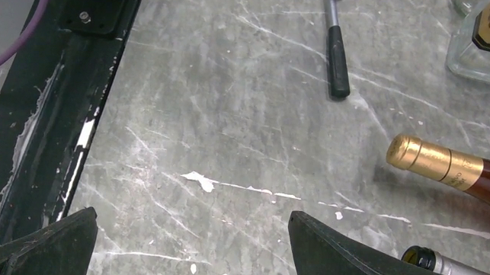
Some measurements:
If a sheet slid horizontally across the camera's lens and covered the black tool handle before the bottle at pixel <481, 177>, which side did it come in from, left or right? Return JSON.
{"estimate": "left"}

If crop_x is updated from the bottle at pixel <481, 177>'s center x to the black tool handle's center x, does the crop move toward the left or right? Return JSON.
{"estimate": "left"}

